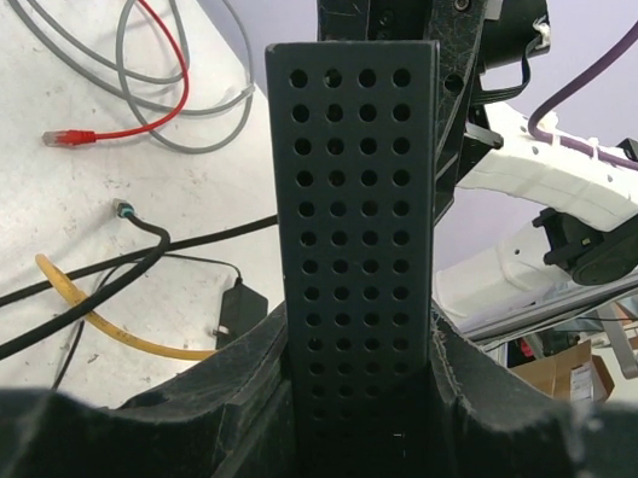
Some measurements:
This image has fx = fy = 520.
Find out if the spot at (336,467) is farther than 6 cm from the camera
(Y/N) Y.
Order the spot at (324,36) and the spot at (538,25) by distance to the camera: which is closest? The spot at (324,36), by the look of it.
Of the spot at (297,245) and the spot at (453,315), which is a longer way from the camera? The spot at (453,315) lies farther out.
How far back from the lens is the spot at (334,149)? It's 8.3 cm away.
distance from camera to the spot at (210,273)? The camera is 61.8 cm from the spot at (210,273).
